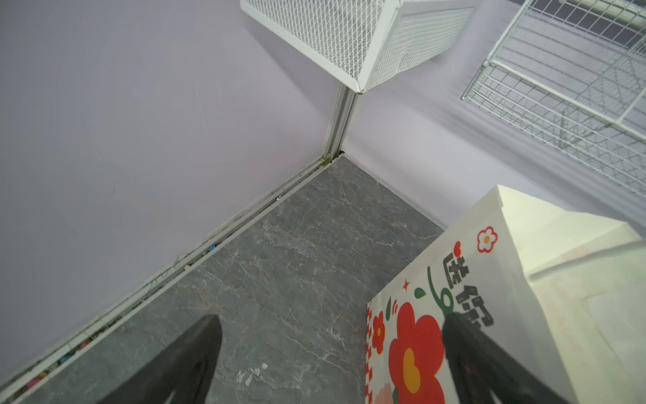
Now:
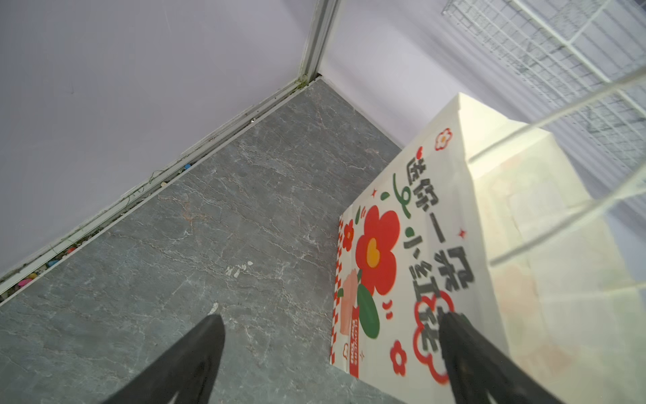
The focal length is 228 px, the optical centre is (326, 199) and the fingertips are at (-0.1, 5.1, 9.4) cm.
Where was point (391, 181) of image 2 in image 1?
[425, 275]
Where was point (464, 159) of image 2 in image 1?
[523, 274]
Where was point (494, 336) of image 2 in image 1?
out of view
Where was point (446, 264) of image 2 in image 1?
out of view
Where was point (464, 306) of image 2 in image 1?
out of view
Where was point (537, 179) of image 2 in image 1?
[622, 279]
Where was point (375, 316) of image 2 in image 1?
out of view
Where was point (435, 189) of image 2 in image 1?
[487, 304]
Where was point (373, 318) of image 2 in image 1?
out of view
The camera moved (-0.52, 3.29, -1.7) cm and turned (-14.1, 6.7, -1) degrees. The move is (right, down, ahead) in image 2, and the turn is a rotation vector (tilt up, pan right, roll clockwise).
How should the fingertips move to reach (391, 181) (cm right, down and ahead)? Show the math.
In image 1: (425, 275)
Lens distortion: small, but non-square pixels can throw off triangulation
Depth ≈ 25.7 cm
Right of the camera ≈ 7.2 cm
Down from the camera ≈ -1.9 cm
From the fingertips = (right, down, depth) − fingertips = (7.2, -1.9, 25.7) − (-0.1, 5.1, 9.4) = (7.3, -7.0, 16.3) cm
Would the fingertips close on that exact spot? no
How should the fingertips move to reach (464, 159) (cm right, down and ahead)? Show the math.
In image 1: (523, 274)
Lens distortion: small, but non-square pixels can throw off triangulation
Depth ≈ 16.0 cm
Right of the camera ≈ 9.7 cm
Down from the camera ≈ -2.6 cm
From the fingertips = (right, down, depth) − fingertips = (9.7, -2.6, 16.0) − (-0.1, 5.1, 9.4) = (9.8, -7.7, 6.6) cm
Would the fingertips close on that exact spot? no
